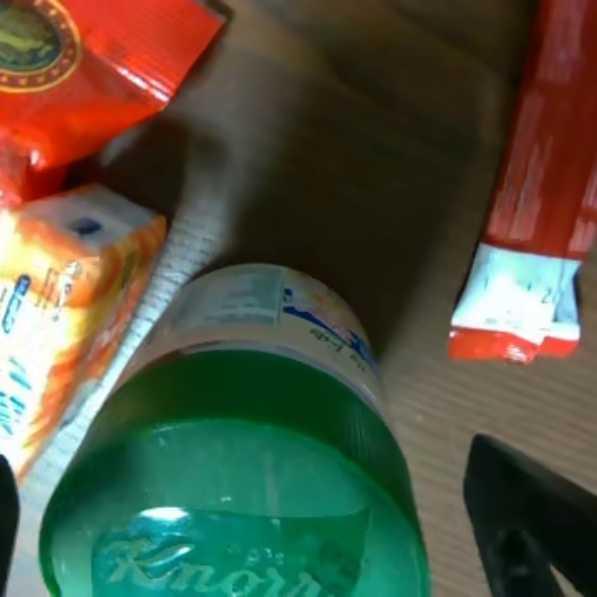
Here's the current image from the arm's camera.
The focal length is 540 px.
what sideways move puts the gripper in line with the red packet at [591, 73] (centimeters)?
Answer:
8.3 centimeters right.
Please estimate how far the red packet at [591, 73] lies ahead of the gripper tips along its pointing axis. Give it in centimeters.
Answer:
Still 6.1 centimeters.
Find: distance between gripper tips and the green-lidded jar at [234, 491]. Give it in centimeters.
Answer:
About 1.6 centimeters.
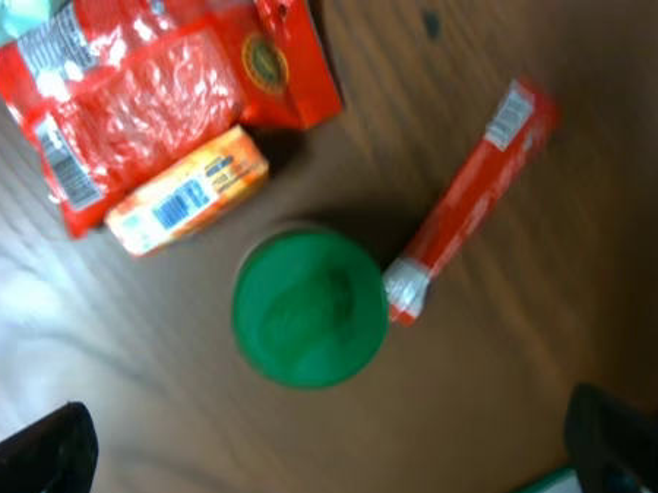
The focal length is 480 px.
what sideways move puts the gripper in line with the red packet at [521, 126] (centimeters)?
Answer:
11.5 centimeters right.
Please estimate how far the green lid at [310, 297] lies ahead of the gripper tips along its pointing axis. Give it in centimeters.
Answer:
Still 8.9 centimeters.
